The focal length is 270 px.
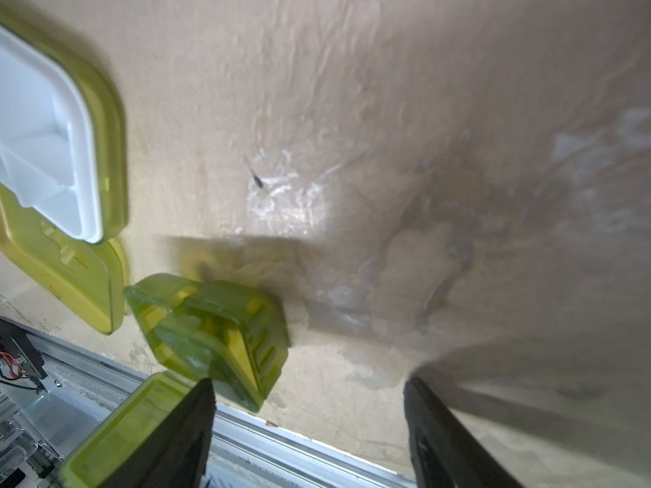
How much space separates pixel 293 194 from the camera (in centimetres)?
8.3

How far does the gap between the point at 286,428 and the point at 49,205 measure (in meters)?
0.15

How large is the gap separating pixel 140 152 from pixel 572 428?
0.540ft

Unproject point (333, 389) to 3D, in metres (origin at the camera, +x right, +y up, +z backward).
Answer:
(0.003, -0.059, -0.120)

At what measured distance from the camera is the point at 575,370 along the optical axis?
7.8 cm

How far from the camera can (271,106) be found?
0.07 meters

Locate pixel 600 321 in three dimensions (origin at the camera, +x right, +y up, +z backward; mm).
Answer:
(66, -17, -70)

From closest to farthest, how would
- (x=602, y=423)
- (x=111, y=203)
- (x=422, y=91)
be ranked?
(x=422, y=91)
(x=602, y=423)
(x=111, y=203)

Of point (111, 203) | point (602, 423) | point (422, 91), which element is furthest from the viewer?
point (111, 203)

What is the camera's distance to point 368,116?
0.07m

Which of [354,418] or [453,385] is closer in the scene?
[453,385]

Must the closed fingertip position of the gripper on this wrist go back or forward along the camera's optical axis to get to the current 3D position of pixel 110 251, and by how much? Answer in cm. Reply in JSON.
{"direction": "forward", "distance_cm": 3.4}

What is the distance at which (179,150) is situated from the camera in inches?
3.59

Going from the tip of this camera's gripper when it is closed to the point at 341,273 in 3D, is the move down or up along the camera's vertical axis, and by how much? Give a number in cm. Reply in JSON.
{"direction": "up", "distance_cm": 4.1}

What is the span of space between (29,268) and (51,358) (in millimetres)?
203

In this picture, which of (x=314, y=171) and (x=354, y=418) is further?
(x=354, y=418)

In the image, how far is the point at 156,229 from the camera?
115 mm

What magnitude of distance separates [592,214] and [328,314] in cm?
7.4

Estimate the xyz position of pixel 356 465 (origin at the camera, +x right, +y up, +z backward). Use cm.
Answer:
(1.6, -10.6, -14.3)

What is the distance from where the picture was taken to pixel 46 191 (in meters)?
0.11

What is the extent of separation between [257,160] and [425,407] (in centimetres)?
8.5

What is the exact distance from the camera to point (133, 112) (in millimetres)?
91

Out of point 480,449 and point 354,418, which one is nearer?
point 480,449

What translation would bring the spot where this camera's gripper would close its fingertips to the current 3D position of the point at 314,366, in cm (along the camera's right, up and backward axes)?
(0.0, 0.1, -2.2)

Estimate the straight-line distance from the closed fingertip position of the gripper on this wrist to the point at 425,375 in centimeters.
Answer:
4.0

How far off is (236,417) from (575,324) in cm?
17.8

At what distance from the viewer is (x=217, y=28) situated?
69 mm
